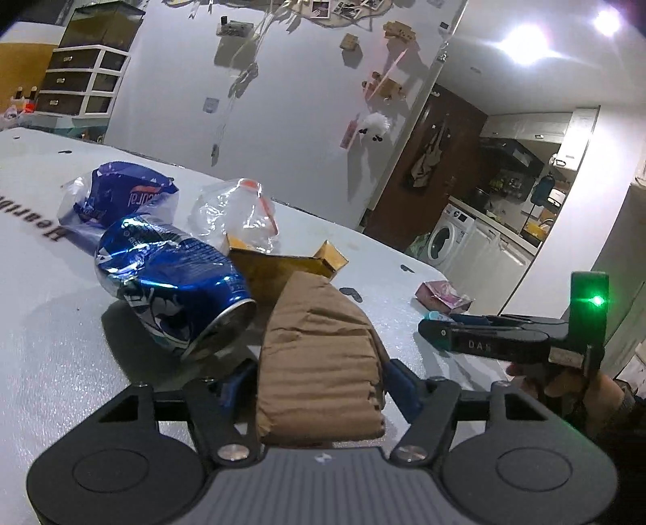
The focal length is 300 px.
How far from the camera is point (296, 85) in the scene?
840 mm

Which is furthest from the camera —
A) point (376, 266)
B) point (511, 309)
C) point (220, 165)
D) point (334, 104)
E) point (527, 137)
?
point (527, 137)

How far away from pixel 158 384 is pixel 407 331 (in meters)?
0.247

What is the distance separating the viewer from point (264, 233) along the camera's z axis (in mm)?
325

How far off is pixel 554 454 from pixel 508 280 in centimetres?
196.3

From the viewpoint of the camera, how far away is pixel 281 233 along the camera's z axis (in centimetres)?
40.0

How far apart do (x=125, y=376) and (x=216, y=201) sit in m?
0.221

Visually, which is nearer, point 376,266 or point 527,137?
point 376,266

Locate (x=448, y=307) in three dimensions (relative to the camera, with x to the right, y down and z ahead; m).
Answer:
(0.159, 0.016, 0.359)

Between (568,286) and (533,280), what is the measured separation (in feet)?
0.948

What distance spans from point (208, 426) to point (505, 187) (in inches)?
132.20

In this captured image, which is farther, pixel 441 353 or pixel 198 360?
pixel 441 353

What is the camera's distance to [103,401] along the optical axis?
4.64 inches

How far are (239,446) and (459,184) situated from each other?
3.480 m

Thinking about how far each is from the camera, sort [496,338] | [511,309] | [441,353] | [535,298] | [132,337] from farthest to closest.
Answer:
[511,309], [535,298], [441,353], [496,338], [132,337]

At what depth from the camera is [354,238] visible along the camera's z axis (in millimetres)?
516

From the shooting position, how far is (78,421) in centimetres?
10.2

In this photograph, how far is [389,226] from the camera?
3173 mm

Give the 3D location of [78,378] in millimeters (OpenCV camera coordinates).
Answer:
(-134, 45, 119)

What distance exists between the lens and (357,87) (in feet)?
2.742

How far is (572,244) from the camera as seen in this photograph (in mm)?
1152

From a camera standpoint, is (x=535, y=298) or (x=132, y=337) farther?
(x=535, y=298)

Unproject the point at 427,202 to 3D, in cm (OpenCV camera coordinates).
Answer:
(113.2, -100.7, 303.5)
